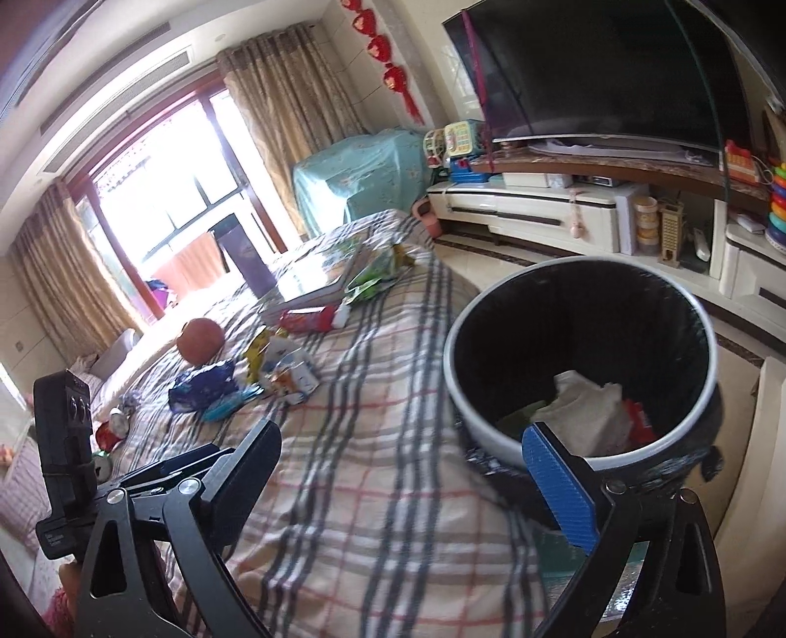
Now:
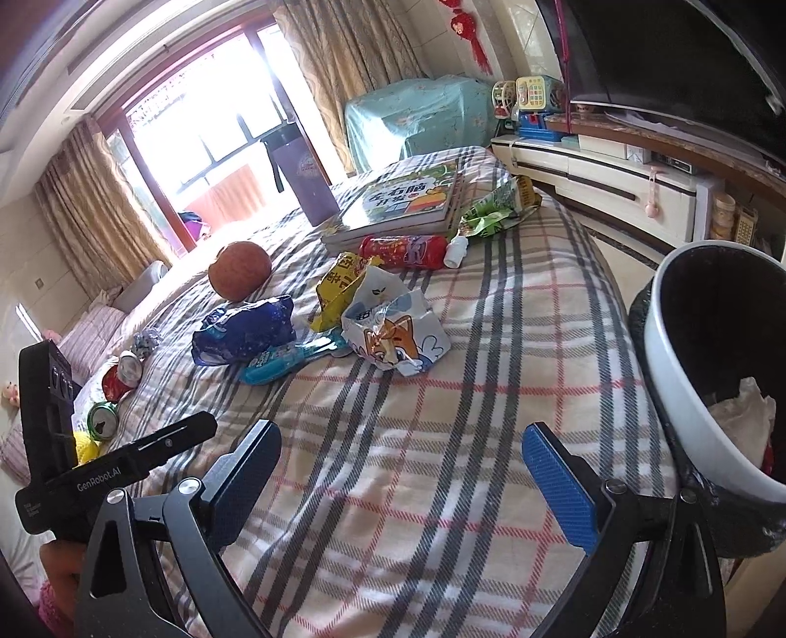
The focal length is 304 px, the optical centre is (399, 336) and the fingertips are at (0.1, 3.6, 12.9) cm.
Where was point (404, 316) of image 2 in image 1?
[287, 367]
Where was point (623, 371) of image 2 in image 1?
[422, 385]
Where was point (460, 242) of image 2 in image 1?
[342, 308]
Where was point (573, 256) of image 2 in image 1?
[419, 306]
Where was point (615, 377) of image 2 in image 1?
[416, 390]
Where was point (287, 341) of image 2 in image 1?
[232, 391]
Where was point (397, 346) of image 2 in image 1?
[284, 386]
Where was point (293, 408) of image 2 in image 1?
[234, 432]
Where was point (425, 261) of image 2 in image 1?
[319, 326]
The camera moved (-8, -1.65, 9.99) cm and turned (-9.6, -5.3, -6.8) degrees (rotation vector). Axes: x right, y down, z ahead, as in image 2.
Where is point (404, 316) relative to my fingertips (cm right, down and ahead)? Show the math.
Same point in image 1: (287, 367)
Lens distortion: too large to triangulate
Depth by eye ≈ 17.0 cm
Right of the camera = (x − centre x) × depth ÷ focal length = (404 − 399) × 17.0 ÷ 304 = 0.3 cm
Down from the camera = (y − centre y) × depth ÷ focal length = (316 − 336) × 17.0 ÷ 304 = -1.1 cm
Offset = (right, down, depth) − fingertips = (0.3, -1.1, 17.0) − (0.1, 3.6, 12.9) = (0.2, -4.7, 4.1) cm
Between the fingers? no
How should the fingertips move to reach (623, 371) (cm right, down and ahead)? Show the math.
Same point in image 1: (422, 385)
Lens distortion: too large to triangulate
Depth by eye ≈ 12.5 cm
Right of the camera ≈ 11.6 cm
Down from the camera ≈ 1.8 cm
Offset = (right, down, depth) − fingertips = (11.6, 1.8, 12.5) − (0.1, 3.6, 12.9) = (11.5, -1.8, -0.4) cm
Between the fingers? no
